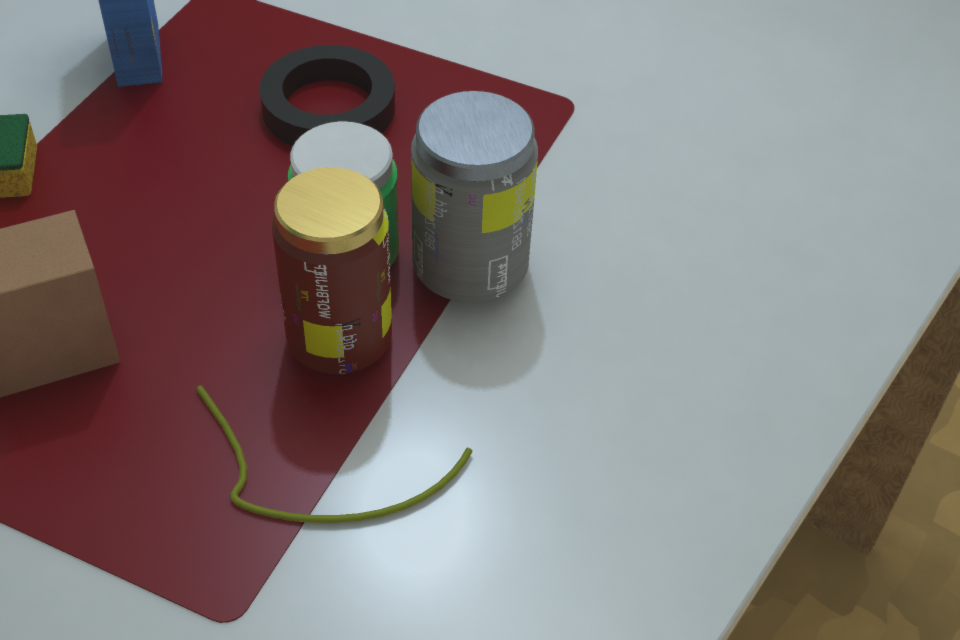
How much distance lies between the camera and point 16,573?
2.646ft

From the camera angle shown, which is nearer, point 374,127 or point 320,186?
point 320,186

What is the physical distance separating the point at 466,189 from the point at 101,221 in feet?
1.047

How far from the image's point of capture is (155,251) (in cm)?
99.2

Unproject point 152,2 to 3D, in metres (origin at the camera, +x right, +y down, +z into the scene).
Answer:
(-0.289, -0.280, 1.137)

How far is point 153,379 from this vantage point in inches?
35.79

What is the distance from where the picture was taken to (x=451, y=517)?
843 millimetres

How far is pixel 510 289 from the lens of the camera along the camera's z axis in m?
0.965

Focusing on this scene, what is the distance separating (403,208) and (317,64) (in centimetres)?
17.9

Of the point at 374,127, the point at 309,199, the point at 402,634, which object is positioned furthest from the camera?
the point at 374,127

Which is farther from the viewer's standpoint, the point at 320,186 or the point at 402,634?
the point at 320,186

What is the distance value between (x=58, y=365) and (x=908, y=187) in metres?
0.686

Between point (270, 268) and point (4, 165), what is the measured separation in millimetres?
225

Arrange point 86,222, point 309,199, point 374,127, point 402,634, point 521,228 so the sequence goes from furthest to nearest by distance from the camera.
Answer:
1. point 374,127
2. point 86,222
3. point 521,228
4. point 309,199
5. point 402,634

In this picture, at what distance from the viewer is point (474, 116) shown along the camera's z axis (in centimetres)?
89.7

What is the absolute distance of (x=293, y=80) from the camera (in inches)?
43.90

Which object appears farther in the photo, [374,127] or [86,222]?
[374,127]

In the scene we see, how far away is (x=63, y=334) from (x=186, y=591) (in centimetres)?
20.3

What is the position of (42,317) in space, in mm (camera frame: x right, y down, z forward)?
(-291, -2, 857)

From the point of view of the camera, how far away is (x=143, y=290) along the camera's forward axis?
96.5cm

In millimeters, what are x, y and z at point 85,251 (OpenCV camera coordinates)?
(-262, -45, 854)

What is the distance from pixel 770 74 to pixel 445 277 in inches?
16.09

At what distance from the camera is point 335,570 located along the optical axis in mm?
815
